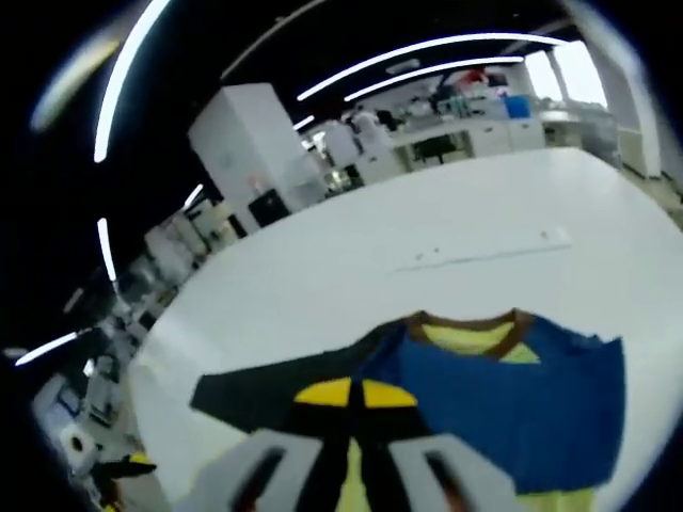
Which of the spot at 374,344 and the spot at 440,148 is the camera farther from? Farther: the spot at 440,148
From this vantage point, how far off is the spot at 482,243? 332 mm from the camera.
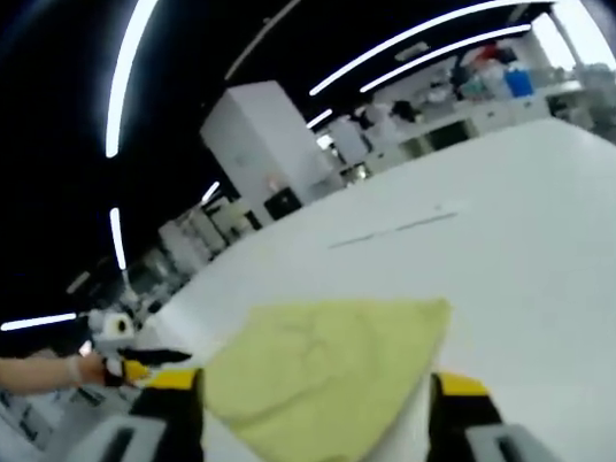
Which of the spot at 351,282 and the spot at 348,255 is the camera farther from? Farther: the spot at 348,255
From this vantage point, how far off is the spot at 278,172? 3001 mm from the camera.
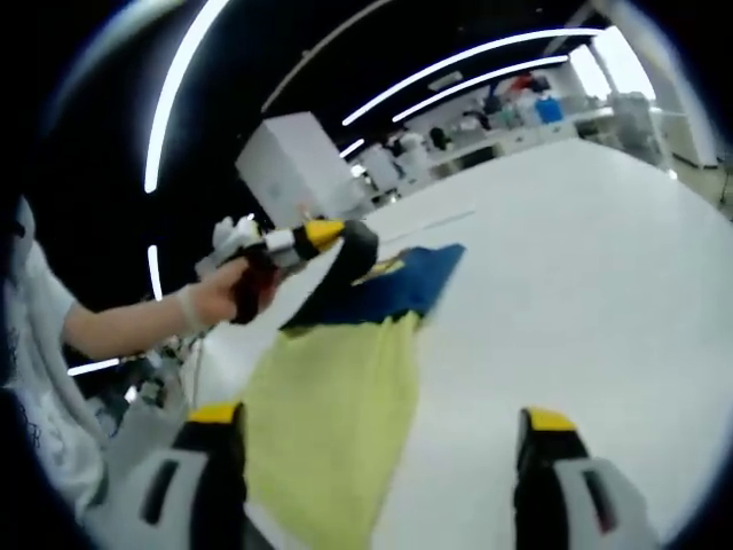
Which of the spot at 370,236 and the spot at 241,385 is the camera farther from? Farther: the spot at 241,385
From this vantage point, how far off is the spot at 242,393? 353 mm from the camera.
